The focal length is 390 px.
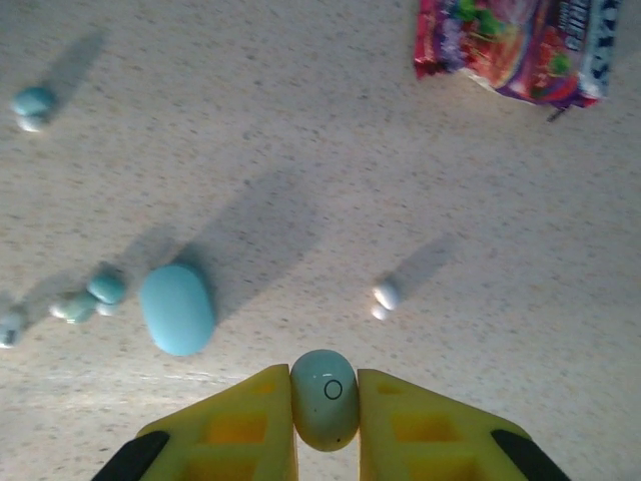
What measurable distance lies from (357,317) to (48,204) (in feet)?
0.73

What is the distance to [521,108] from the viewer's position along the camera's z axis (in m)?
0.29

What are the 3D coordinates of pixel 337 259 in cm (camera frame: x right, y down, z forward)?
(1.1, 1.0, 28.3)

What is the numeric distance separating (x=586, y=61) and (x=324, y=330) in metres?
0.25

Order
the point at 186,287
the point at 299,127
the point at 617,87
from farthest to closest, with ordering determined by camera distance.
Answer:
the point at 617,87, the point at 299,127, the point at 186,287

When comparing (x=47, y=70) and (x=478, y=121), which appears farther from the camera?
(x=478, y=121)

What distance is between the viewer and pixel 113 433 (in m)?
0.27

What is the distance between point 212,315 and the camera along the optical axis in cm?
25.2

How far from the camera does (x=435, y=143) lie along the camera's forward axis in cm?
28.7

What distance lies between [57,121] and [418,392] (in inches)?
10.97

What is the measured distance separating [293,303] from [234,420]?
21.0cm

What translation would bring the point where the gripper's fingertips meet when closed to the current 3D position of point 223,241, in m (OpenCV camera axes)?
(-0.069, -0.037, 0.178)

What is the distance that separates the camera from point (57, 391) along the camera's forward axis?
26.2 cm

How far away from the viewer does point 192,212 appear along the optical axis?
0.874ft

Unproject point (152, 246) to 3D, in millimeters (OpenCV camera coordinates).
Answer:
(-114, 1, 264)

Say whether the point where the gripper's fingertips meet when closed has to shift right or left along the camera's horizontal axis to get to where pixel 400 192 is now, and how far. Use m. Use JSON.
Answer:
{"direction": "right", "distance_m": 0.056}

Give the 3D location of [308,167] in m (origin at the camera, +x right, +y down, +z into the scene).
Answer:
(-0.009, -0.054, 0.275)

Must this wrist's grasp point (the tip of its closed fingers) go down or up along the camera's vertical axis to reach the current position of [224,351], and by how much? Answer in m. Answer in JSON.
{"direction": "down", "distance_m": 0.041}

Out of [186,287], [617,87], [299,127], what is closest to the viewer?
[186,287]

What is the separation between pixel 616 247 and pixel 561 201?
63 mm

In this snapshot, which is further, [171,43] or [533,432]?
[533,432]

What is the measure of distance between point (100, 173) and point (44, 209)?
0.04 metres

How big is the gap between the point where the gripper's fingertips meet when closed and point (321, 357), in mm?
12

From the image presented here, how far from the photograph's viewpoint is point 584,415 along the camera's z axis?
12.66 inches

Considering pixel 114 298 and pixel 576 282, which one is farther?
pixel 576 282

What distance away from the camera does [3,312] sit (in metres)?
0.25

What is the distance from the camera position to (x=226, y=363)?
277 mm
